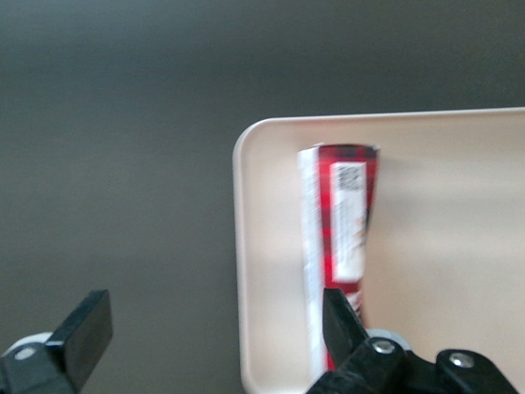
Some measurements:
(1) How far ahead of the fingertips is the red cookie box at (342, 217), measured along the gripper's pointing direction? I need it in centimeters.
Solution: 6.9 cm
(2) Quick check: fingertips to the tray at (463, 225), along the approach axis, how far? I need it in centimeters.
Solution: 15.6 cm
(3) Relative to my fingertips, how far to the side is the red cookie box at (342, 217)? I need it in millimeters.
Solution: 77 mm to the right
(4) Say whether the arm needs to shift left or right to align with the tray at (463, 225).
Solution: right
